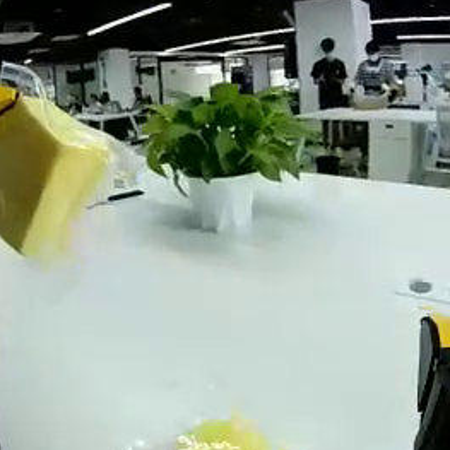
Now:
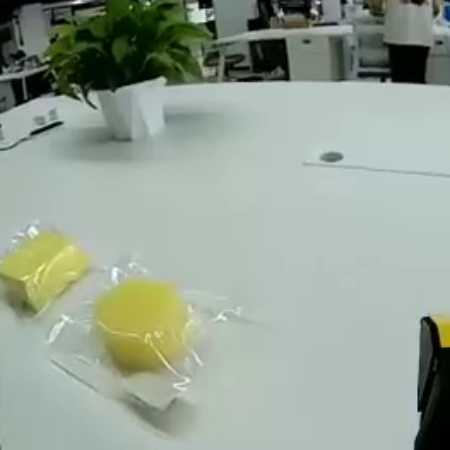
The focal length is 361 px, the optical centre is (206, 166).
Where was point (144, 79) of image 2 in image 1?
[240, 173]
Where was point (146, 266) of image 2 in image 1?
[228, 394]
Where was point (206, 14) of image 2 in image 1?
[290, 83]
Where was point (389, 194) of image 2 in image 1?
out of view
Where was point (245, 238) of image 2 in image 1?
[332, 378]
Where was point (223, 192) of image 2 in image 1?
[312, 318]
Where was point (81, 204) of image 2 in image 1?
[161, 303]
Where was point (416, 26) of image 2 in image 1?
out of view
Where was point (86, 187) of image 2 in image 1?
[167, 282]
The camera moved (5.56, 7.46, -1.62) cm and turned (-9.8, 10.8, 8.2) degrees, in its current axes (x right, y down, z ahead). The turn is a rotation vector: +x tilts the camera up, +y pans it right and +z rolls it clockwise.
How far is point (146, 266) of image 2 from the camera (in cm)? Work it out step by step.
In image 1: (228, 394)
Lens distortion: too large to triangulate
Depth ≈ 38.8 cm
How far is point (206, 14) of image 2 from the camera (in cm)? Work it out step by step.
In image 1: (290, 83)
Lens distortion: too large to triangulate
Depth ≈ 565.0 cm
